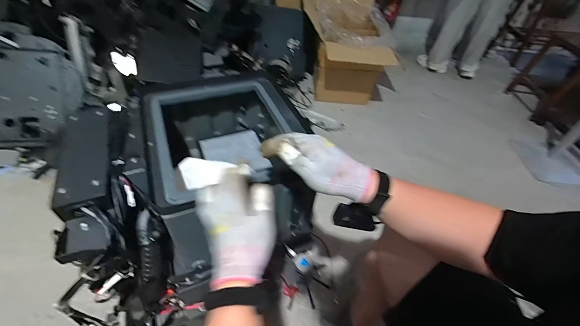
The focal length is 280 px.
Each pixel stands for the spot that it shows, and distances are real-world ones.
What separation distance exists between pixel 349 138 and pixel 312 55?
0.591 meters

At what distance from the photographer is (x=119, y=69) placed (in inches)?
53.15

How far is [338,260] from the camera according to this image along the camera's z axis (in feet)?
3.480

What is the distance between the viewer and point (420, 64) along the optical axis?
6.508 ft

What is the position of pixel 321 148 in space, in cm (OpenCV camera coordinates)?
(4.4, -2.1, 39.0)

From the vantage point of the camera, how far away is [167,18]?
1420mm

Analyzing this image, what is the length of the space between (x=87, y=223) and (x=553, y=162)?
1.925m

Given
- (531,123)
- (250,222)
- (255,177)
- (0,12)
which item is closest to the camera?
(250,222)

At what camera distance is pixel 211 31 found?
145.9cm

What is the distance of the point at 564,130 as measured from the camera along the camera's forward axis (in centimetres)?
160.8

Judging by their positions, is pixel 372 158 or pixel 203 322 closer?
pixel 203 322

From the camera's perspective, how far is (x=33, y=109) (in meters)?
1.251

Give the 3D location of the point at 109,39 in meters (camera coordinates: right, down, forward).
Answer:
(-0.839, -0.574, 1.296)

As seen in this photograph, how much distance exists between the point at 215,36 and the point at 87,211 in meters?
1.254

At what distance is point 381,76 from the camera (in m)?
1.872

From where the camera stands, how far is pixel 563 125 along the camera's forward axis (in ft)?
5.295

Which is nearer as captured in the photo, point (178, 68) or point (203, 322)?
point (203, 322)

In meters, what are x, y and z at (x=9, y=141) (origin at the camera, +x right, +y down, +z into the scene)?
(-1.261, -0.095, 1.255)

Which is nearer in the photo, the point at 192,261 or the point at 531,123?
the point at 192,261

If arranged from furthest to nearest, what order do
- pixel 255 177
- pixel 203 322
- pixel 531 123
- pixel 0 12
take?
1. pixel 531 123
2. pixel 0 12
3. pixel 203 322
4. pixel 255 177

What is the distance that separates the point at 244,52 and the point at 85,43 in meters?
0.831

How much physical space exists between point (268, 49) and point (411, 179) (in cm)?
117.1

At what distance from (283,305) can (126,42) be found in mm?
1331
